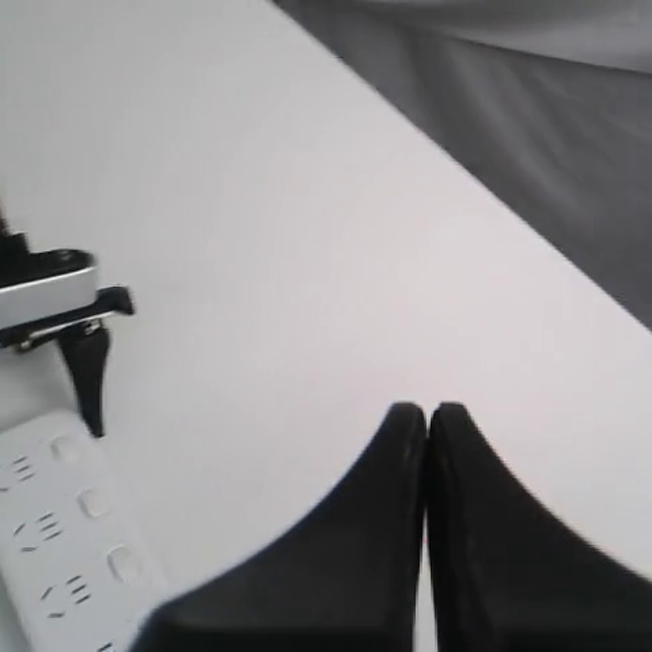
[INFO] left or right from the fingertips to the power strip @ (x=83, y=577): Left.
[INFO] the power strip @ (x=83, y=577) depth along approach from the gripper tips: 0.200m.
